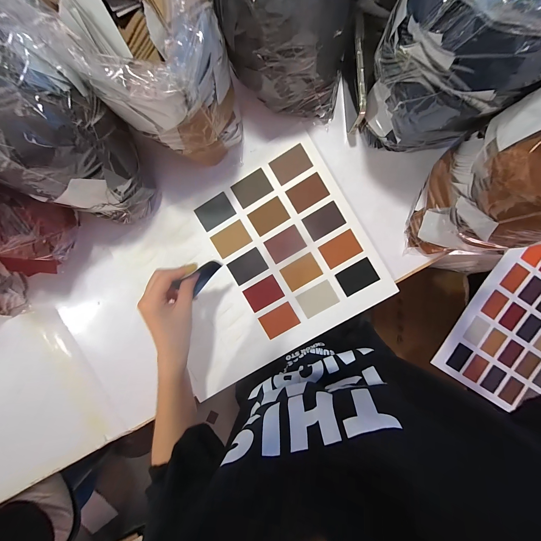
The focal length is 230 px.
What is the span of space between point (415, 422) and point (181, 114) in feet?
1.599

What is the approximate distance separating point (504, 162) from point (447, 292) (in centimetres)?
51.2

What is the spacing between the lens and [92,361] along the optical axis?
479 mm

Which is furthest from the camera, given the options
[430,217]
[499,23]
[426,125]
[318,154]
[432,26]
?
[318,154]

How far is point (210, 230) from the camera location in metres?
0.438

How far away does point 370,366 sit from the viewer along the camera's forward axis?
34.8 centimetres

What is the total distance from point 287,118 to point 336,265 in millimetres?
277

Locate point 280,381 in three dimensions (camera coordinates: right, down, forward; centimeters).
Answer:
(1.6, 19.0, 39.3)

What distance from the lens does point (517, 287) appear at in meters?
0.598

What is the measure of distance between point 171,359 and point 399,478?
32.4 cm

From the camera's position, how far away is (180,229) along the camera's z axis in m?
0.440

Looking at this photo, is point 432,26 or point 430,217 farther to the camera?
point 430,217

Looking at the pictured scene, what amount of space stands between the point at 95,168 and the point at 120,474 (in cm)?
161.3

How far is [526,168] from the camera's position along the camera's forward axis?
22.5 centimetres

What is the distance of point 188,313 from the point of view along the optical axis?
1.036ft

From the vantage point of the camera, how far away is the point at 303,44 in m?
0.288

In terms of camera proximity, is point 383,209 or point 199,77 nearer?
point 199,77

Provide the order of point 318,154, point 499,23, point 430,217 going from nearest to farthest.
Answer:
point 499,23
point 430,217
point 318,154

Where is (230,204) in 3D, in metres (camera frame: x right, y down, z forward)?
(-0.076, -0.124, 0.434)

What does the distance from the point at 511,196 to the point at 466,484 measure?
12.42 inches

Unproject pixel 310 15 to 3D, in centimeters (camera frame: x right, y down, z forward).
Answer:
(4.5, -28.8, 25.9)

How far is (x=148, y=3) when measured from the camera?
228 millimetres

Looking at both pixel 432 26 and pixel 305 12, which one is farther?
pixel 305 12
